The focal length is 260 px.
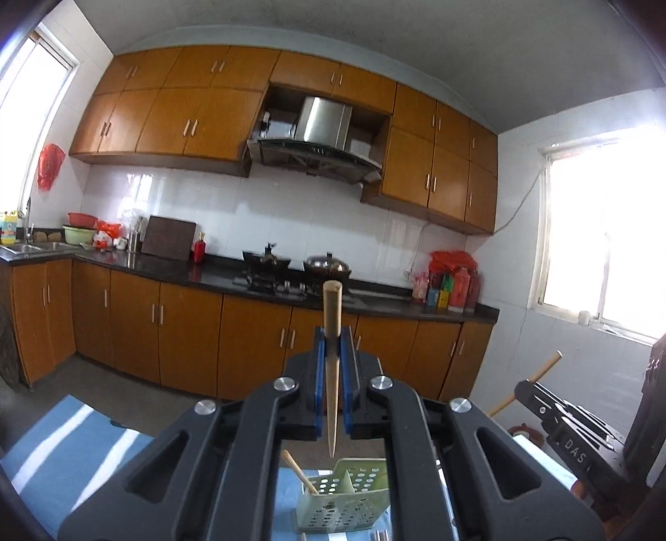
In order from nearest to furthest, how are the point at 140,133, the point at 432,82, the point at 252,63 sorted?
1. the point at 140,133
2. the point at 252,63
3. the point at 432,82

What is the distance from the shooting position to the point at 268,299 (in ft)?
4.23

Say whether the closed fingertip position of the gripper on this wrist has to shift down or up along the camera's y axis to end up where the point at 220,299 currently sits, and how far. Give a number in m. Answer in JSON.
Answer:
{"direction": "down", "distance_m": 0.110}

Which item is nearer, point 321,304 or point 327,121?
point 321,304

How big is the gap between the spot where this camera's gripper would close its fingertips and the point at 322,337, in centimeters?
1.9

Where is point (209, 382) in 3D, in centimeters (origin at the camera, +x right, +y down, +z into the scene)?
(-71.3, 64.1, 126.4)

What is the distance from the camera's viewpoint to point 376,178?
162.5 centimetres

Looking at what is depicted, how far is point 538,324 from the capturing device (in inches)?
50.48

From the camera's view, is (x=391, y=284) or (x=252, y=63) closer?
(x=252, y=63)

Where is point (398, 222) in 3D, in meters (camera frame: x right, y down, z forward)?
(0.542, -0.399, 2.011)

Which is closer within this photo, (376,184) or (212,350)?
(212,350)

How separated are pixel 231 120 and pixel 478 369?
8.270ft

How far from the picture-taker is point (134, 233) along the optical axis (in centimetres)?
147.4

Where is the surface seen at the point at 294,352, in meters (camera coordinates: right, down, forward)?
(-0.209, 0.443, 1.353)

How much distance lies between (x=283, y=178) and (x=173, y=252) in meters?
0.97

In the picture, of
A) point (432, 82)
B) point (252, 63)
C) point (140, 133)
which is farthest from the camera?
point (432, 82)

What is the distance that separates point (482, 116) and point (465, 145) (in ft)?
1.68

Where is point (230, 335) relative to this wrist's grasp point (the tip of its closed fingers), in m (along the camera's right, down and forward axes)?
(-0.543, 0.304, 1.135)

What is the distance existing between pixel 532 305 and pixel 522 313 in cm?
9.6

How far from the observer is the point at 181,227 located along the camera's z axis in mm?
1603

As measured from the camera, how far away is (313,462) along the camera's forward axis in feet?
3.34

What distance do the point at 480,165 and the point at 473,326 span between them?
1.30 metres

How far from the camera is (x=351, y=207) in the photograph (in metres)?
1.92

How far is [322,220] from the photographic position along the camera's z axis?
1.88 m

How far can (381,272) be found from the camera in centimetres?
201.6

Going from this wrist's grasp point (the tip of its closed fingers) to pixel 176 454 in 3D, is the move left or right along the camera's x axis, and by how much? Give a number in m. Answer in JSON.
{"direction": "left", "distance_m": 0.042}

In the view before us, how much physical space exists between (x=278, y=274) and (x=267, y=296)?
0.878 ft
